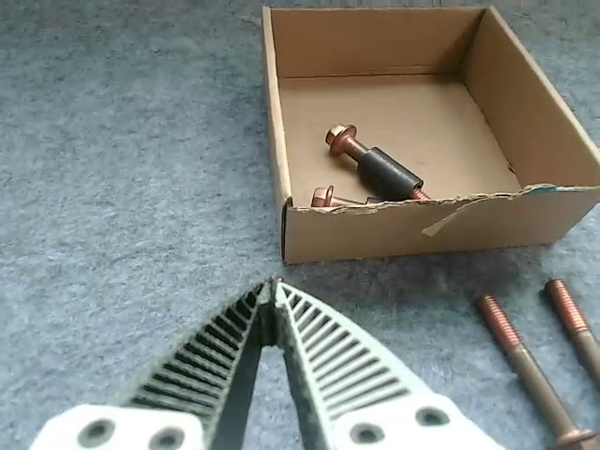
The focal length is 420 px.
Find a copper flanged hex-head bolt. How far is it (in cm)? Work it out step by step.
Location: (392, 182)
Edge pixels: (365, 182), (387, 154)
Apparent span = sqrt((387 - 365)^2 + (182 - 154)^2) = 36 px
Real span ≈ 2.1 cm
Distance from the camera = focal length * real span / apparent span = 420 * 2.1 / 36 = 24.5 cm
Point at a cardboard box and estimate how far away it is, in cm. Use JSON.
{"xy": [441, 88], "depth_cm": 30.0}
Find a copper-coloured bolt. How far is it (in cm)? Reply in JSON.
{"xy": [574, 321], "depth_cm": 19.8}
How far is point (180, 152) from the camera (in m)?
0.26
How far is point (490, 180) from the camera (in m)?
0.25
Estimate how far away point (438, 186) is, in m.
0.25
